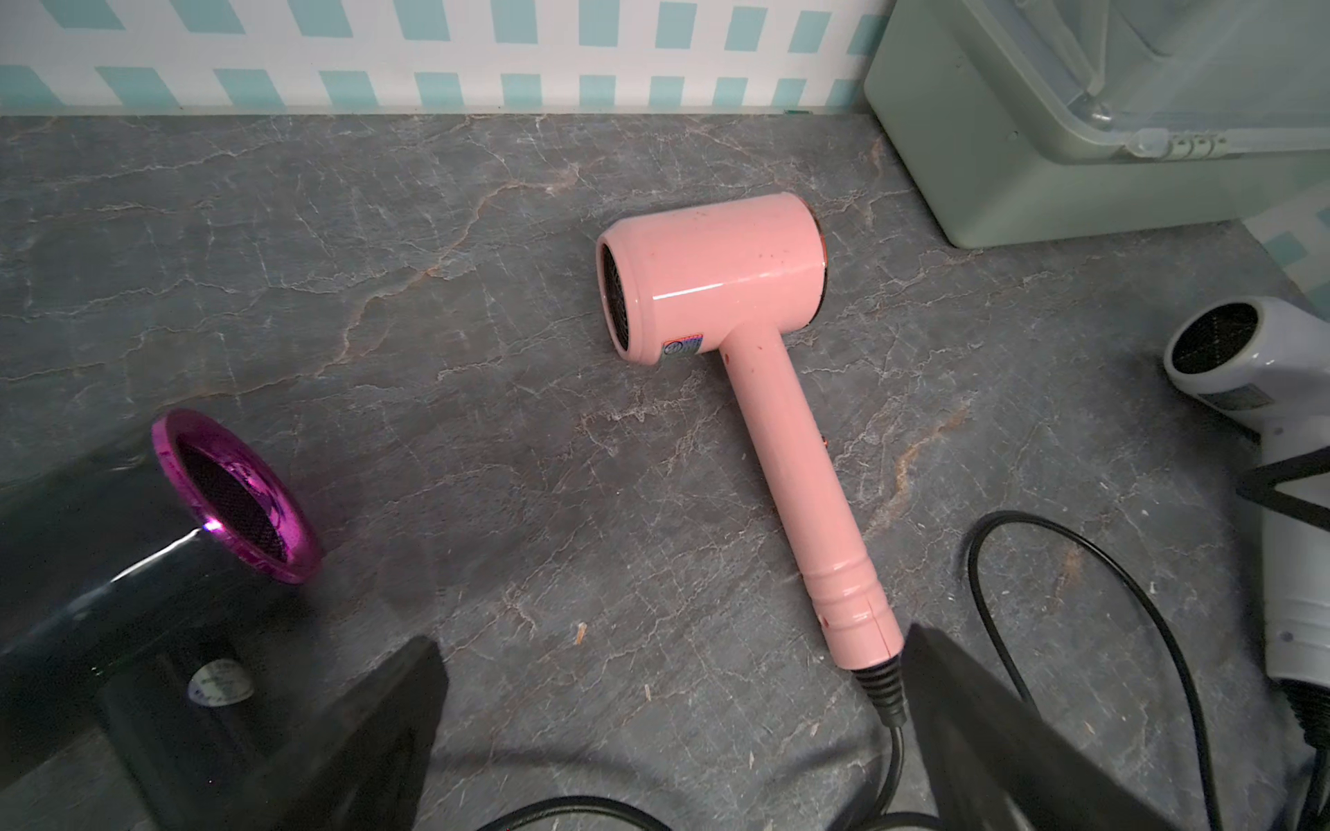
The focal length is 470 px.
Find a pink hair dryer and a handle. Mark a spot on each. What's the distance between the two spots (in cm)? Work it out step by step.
Pink hair dryer: at (713, 275), depth ≈ 23.4 cm
Handle: at (856, 618), depth ≈ 21.3 cm
Difference across the image ≈ 16.6 cm
Depth difference = 23.4 − 21.3 = 2.1 cm
Total distance = √(difference across the image² + depth difference²) = √(16.6² + 2.1²) = 16.7 cm
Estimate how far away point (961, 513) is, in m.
0.279
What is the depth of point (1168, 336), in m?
0.381
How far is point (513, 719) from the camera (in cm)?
19.8
